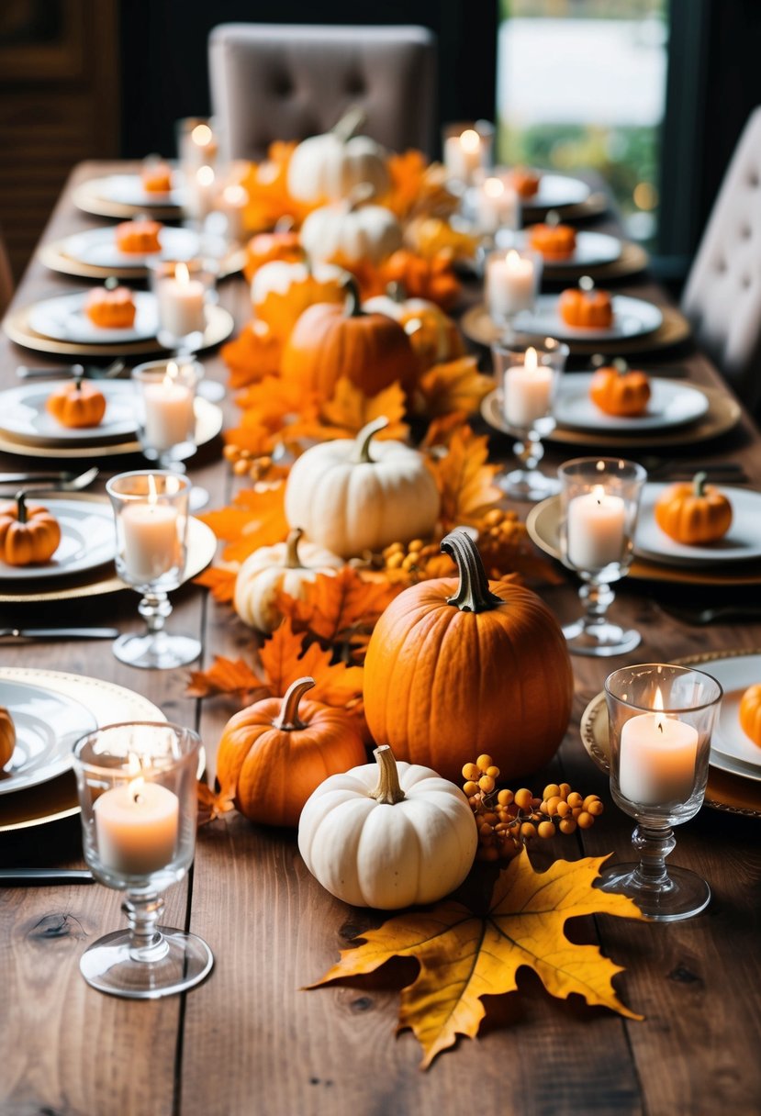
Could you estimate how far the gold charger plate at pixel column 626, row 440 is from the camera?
About 2.43 m.
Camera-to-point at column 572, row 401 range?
About 2.53 m.
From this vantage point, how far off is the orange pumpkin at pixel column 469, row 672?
About 1.62 m.
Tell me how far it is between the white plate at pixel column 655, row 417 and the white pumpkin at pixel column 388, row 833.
About 1.10 m.
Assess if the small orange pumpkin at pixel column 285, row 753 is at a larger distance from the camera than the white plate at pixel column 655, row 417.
No.
